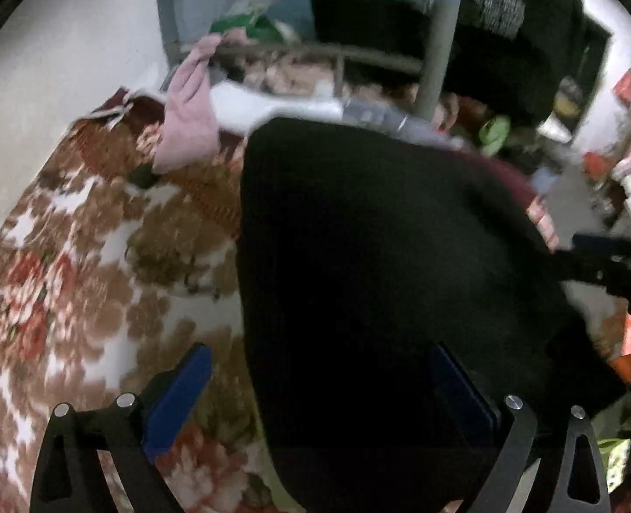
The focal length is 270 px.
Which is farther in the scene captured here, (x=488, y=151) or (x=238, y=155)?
(x=488, y=151)

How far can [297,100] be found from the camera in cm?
48.7

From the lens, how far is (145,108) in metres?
0.51

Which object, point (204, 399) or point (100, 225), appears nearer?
point (204, 399)

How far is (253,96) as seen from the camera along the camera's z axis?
0.49 metres

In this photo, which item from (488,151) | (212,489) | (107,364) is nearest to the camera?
(212,489)

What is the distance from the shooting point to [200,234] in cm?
43.1

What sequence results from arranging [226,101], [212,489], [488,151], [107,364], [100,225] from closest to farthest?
[212,489], [107,364], [100,225], [226,101], [488,151]

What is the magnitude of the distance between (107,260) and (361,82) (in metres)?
0.63

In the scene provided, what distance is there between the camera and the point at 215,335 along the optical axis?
34.1 centimetres

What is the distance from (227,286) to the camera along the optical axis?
383 mm

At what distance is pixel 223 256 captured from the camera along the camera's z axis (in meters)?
0.41

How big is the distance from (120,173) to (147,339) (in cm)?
41.1

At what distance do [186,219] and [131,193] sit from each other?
0.591 feet

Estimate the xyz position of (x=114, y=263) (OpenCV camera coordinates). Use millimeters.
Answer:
(-385, 7, 407)

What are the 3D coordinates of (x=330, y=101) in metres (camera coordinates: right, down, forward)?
(0.031, -0.322, 0.491)

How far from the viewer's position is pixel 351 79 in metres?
0.47

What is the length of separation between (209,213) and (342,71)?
1.245 feet

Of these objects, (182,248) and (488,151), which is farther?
(488,151)

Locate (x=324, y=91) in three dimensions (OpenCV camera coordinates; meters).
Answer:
(0.018, -0.345, 0.485)

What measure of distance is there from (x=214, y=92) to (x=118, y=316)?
1.715 ft

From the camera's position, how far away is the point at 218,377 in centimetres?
30.7

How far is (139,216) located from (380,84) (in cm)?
56.9
